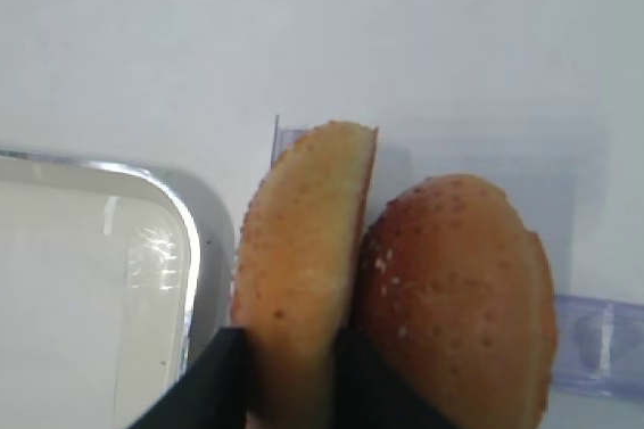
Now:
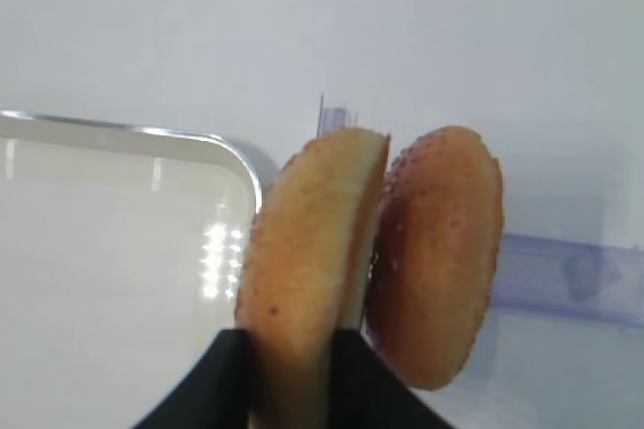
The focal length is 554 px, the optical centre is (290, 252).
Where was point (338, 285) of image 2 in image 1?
moved
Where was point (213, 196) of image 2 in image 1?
[139, 237]
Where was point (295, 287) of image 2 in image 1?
moved
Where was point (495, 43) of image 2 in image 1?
[492, 49]
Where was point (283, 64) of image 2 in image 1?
[227, 70]
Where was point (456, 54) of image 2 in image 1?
[444, 61]
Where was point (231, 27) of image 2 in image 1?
[159, 21]
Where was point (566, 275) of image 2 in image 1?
[578, 339]
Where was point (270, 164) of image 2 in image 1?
[211, 197]
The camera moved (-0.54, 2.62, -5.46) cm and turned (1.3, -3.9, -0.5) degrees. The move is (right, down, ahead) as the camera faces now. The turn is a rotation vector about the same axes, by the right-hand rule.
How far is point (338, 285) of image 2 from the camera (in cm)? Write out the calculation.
Match in image 1: it moved, so can't triangulate
Depth by eye: about 11.1 cm
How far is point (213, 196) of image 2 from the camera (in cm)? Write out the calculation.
Match in image 1: (139, 237)
Lens distortion: small
With the camera's turn undone = (139, 237) rotated by (-1.3, 3.9, 0.5) degrees = (179, 249)
Shift in y = 249 - 196 = 53 px
Pixels from centre = 249 - 252 = -3 px
Depth = (focal length * move down - pixels from centre * move ahead) / shift = (554 * 2.62 - (-3) * (-5.46)) / 53 = (1451.48 - 16.38) / 53 = 1435.1 / 53 = 27.1 cm
